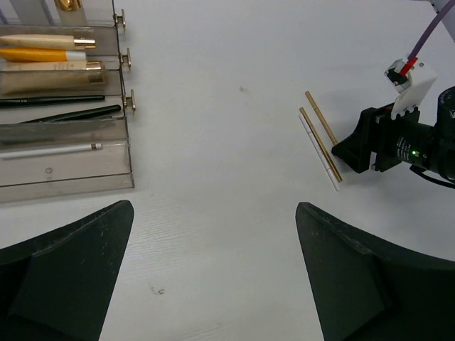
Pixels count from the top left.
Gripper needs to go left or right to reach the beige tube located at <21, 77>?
left
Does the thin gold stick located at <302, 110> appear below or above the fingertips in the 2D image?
Above
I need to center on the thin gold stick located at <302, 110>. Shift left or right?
right
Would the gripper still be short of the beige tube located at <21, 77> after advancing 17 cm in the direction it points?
Yes
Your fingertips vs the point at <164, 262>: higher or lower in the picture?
Higher
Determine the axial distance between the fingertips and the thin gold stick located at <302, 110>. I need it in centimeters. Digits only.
33.1
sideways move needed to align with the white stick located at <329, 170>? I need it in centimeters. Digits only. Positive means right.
+18.3
